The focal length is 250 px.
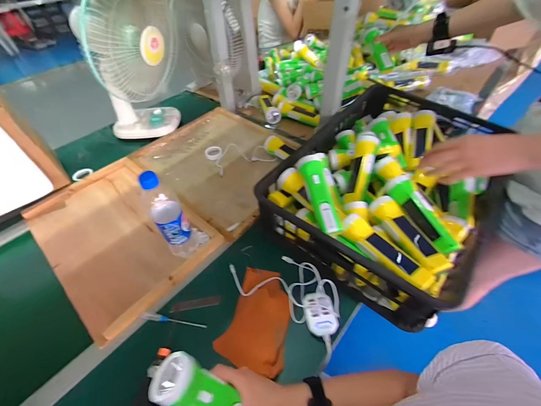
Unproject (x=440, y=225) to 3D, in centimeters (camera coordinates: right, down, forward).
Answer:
(30.4, 4.0, 44.4)

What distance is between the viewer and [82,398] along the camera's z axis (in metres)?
0.418

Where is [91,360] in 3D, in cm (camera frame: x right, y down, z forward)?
(-32.2, 28.3, 44.8)

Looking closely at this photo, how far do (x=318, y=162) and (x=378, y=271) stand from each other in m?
0.238

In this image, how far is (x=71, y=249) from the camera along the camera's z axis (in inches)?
23.44

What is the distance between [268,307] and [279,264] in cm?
10.6

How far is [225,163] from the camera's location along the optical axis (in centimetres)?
80.3

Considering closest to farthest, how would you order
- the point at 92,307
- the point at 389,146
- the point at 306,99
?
the point at 92,307, the point at 389,146, the point at 306,99

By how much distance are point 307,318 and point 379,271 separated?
0.162 meters

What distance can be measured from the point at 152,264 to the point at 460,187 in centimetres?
72.6

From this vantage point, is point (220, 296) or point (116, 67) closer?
point (220, 296)

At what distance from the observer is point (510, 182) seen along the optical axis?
0.644 metres

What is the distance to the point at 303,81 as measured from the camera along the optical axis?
40.07 inches

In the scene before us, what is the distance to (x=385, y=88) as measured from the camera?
75.4 centimetres

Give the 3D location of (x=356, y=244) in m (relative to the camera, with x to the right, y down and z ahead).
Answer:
(0.162, 0.077, 0.467)

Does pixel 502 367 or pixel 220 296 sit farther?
pixel 220 296

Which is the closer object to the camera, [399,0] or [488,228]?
[488,228]

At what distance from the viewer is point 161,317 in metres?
0.488

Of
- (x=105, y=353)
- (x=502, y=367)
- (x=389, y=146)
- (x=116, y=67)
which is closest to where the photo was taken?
(x=502, y=367)

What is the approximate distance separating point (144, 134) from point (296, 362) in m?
0.872

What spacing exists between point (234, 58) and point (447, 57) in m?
1.042

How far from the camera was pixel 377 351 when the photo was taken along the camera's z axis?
1.164 m

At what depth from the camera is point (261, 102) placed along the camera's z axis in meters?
1.010
